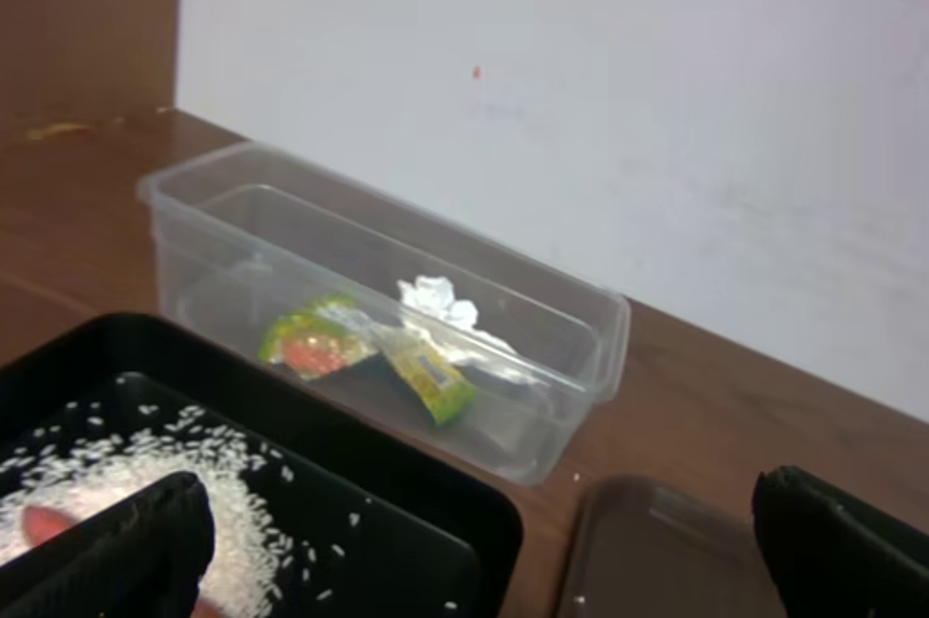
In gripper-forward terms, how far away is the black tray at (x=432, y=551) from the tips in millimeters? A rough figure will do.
156
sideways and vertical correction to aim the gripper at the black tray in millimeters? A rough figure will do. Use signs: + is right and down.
(-25, +197)
